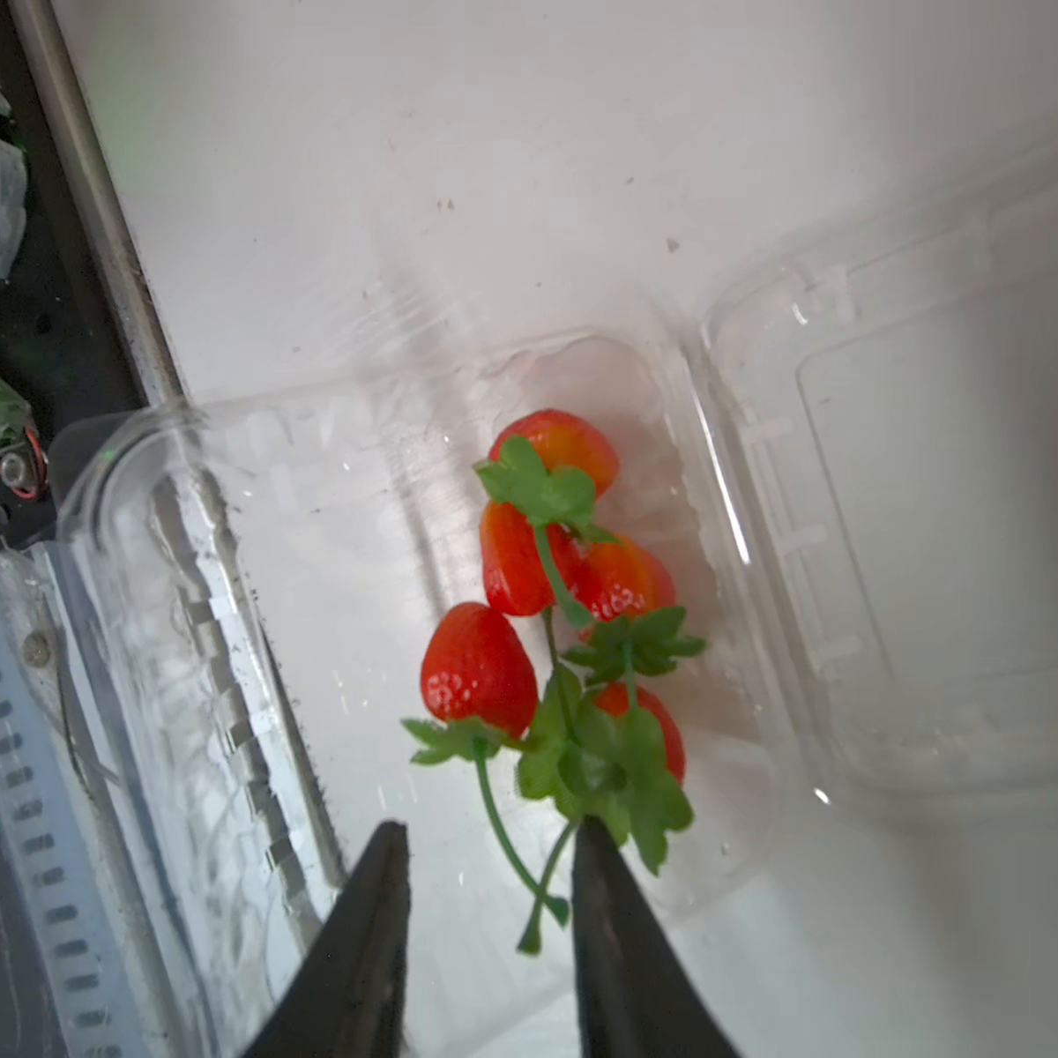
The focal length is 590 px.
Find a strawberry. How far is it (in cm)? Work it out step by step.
Pixel: (477, 674)
Opposite edges: (425, 653), (536, 680)
Apparent span = sqrt((536 - 425)**2 + (680 - 653)**2) = 114 px
Real span ~ 2.3 cm
Distance = focal length * real span / apparent span = 590 * 2.3 / 114 = 11.9 cm
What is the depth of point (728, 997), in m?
0.132
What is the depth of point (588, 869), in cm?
8.4
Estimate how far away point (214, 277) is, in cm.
16.6
